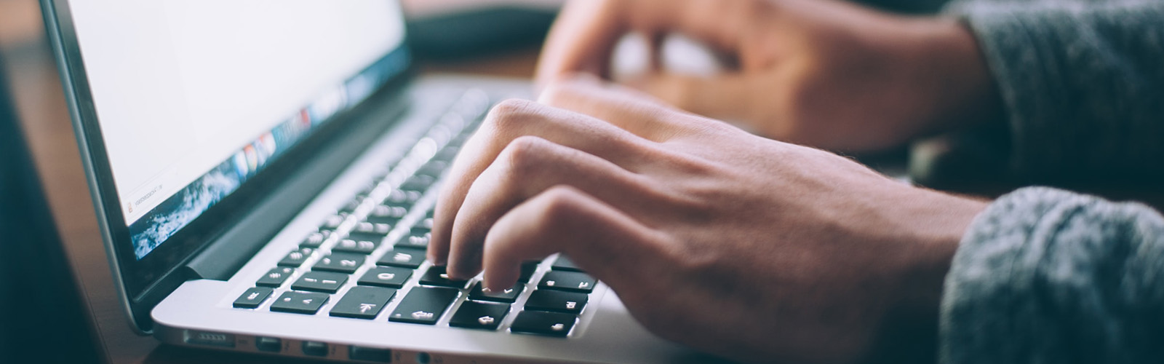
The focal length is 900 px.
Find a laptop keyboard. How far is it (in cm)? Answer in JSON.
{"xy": [397, 255], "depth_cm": 31.8}
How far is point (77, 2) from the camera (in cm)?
27.3
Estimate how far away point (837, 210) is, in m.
0.28
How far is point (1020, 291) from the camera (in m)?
0.24
